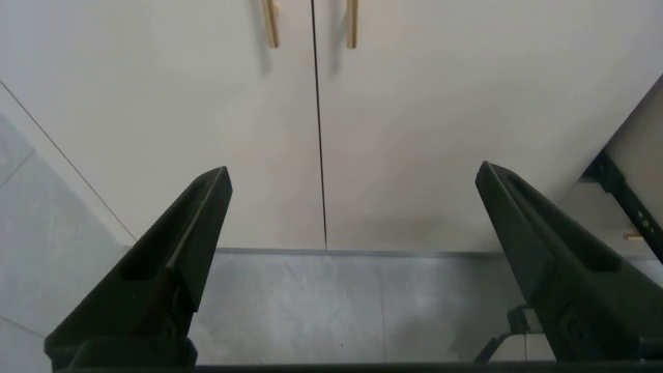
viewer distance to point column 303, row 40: 34.5 centimetres.
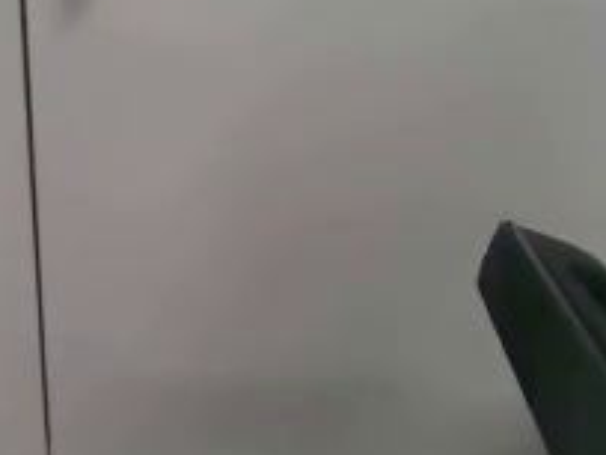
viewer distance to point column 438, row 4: 41.6 centimetres.
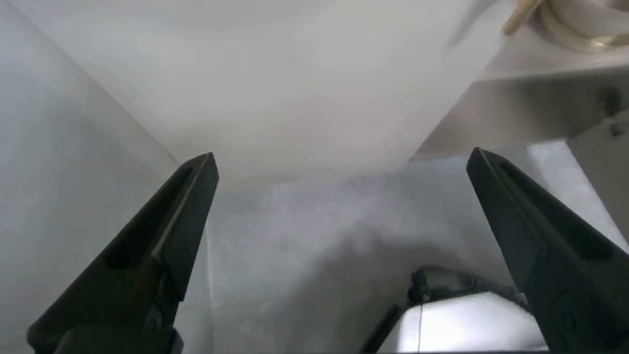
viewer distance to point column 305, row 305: 72.4 centimetres.
